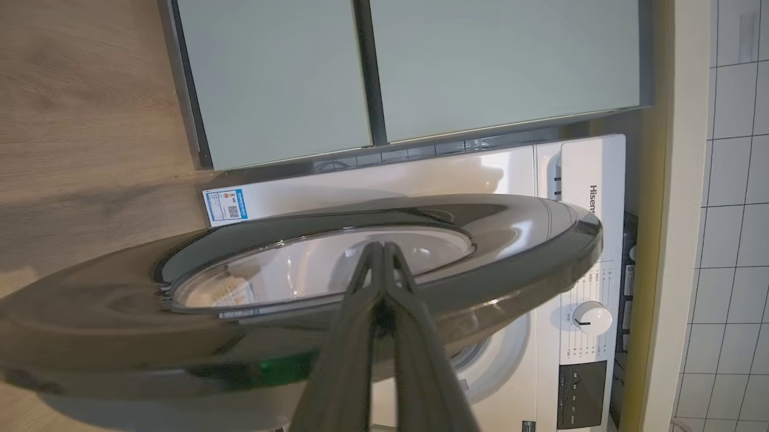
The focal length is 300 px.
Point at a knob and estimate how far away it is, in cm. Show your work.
Pixel: (591, 317)
Opposite edges: (580, 329), (604, 306)
Size in pixels = sqrt((604 - 580)^2 + (329 - 306)^2) = 33 px
Actual size ≈ 5.4 cm
Depth = focal length * actual size / size in pixels = 300 * 5.4 / 33 = 49.1 cm
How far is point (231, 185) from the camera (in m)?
0.648
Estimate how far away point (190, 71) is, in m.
0.582
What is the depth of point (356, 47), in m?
0.471
